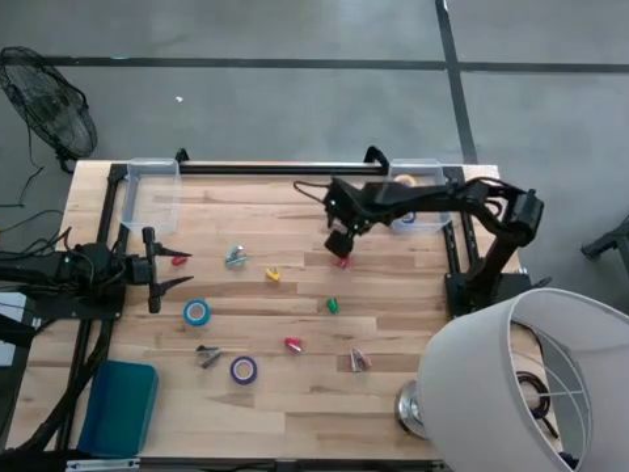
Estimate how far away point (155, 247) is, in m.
0.885
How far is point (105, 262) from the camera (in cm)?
78.5
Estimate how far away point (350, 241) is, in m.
1.008
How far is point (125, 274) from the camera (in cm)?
85.9
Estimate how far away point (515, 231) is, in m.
0.684
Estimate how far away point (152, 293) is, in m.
0.873
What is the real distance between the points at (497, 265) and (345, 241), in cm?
32.4
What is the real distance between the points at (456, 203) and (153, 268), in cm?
61.4
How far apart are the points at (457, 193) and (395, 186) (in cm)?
13.4
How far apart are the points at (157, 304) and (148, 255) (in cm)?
10.8
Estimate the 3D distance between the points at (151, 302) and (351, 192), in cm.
47.9
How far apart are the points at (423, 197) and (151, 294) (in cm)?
58.7
